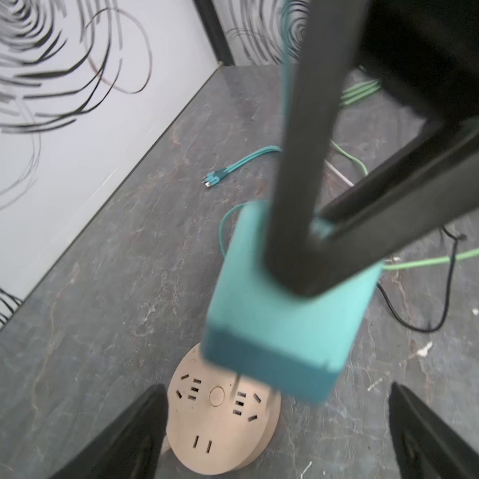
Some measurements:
Stretching a string straight from the camera to each, which of the round pink socket at (x=213, y=431) or the plug at (x=283, y=315) needs more string?

the round pink socket

If the camera faces along -z, as in OpenGL, which would have the smaller z coordinate, the round pink socket at (x=213, y=431) or the plug at (x=283, y=315)?

the round pink socket

In top-left-origin pixel coordinates, is the y of the round pink socket at (x=213, y=431) minus the y of the plug at (x=283, y=315) negative or positive?

positive

If y counts upward from the bottom of the image, does min(y of the plug at (x=283, y=315), y of the round pink socket at (x=213, y=431)) equal the y of the plug at (x=283, y=315)?

no

